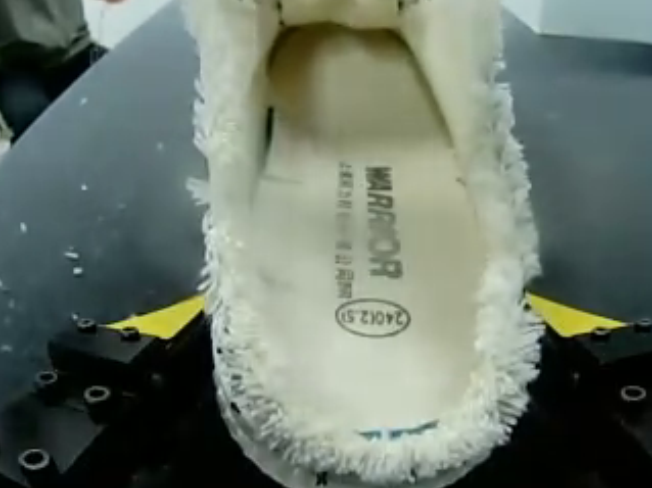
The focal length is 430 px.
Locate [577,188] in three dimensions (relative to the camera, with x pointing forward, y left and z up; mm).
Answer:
(163, -108, 20)

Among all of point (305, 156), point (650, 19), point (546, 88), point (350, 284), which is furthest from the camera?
point (650, 19)

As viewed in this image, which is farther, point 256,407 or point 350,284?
point 350,284

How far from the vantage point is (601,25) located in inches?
11.50

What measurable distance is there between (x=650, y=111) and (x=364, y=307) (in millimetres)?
239

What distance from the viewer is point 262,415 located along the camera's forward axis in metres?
0.078

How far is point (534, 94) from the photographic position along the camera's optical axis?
8.89 inches

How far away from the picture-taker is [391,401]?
86 mm

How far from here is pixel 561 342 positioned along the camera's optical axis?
0.080 m

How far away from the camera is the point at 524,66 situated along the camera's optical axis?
0.837 feet

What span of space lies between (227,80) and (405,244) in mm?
62

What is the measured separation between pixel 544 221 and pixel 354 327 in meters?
0.097

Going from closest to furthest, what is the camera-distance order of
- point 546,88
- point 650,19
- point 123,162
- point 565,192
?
point 565,192 < point 123,162 < point 546,88 < point 650,19

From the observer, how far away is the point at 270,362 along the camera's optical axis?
85 millimetres

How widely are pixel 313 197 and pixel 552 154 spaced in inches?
4.97

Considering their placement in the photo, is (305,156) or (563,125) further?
(563,125)

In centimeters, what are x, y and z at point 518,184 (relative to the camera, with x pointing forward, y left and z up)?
(8.7, -4.2, 1.2)

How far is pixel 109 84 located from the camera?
265 mm

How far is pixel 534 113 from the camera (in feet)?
0.689

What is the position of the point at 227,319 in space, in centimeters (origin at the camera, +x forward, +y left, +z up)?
(8.5, 2.0, -1.6)

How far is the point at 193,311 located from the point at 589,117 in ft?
0.739

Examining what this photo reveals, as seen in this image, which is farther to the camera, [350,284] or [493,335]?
[350,284]

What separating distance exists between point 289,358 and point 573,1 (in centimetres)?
36.3
